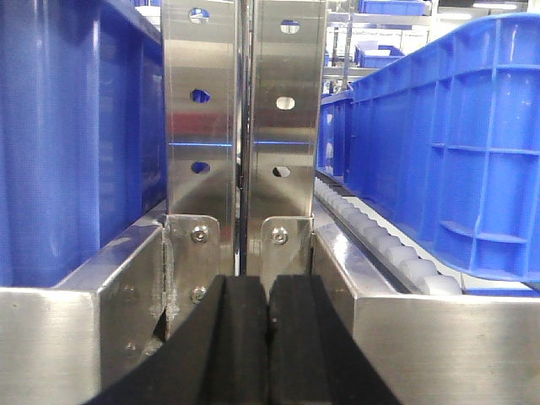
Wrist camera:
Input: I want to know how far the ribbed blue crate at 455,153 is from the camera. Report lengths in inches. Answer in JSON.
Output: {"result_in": 11}
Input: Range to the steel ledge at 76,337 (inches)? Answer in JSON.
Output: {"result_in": 7}
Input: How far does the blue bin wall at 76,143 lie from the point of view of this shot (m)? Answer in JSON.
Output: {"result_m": 0.25}
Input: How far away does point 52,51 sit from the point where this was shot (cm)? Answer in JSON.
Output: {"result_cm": 22}
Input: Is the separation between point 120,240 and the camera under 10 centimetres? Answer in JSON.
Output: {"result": false}
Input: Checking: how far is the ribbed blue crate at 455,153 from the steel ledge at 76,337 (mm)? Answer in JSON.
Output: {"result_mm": 252}
